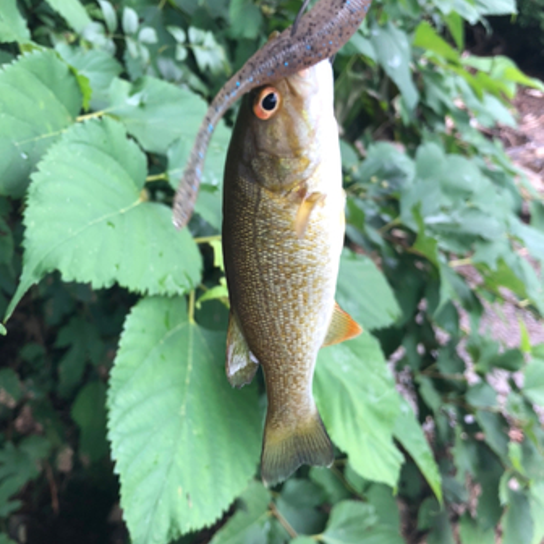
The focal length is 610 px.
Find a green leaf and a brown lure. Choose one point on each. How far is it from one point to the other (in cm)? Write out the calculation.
Green leaf: pixel (177, 425), depth ≈ 24.0 cm
Brown lure: pixel (293, 46), depth ≈ 16.2 cm
Offset in the image plane ≈ 13.0 cm
Depth offset = 24.0 − 16.2 = 7.8 cm
Distance = √(offset in the image plane² + depth offset²) = √(13.0² + 7.8²) = 15.2 cm
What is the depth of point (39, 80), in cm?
25.7
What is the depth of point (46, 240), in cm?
22.2
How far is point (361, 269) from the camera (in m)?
0.307
